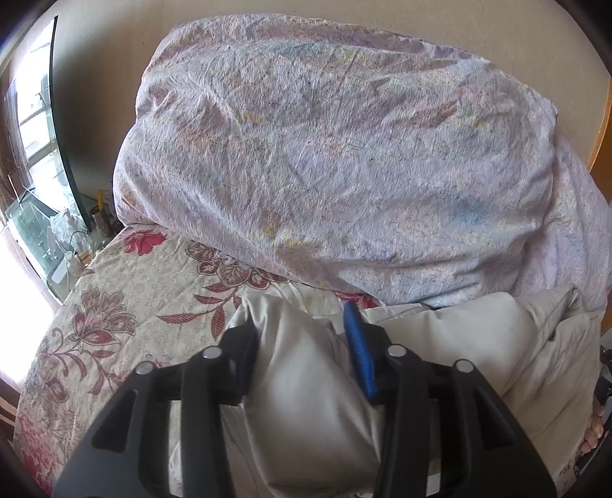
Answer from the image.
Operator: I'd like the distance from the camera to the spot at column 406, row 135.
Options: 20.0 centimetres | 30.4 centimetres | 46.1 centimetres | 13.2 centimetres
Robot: 20.0 centimetres
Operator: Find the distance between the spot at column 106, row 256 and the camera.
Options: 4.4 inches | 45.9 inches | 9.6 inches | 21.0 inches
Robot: 9.6 inches
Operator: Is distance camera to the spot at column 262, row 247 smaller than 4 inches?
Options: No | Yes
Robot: No
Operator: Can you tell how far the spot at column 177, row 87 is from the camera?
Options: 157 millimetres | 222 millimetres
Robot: 222 millimetres
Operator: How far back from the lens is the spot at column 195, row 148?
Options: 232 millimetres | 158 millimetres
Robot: 232 millimetres
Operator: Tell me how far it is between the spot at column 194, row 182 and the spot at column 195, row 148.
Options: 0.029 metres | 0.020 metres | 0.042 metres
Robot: 0.042 metres
